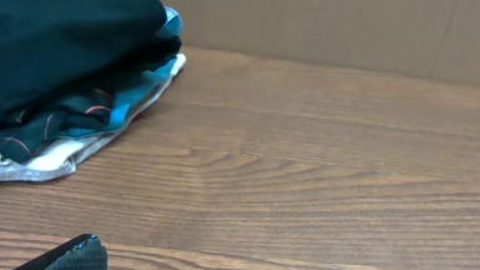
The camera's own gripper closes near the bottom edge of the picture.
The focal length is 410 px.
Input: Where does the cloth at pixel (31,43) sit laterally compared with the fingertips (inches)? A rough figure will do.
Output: 8 in left.
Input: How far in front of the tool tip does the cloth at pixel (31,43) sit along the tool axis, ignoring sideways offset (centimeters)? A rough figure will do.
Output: Something like 23 cm.
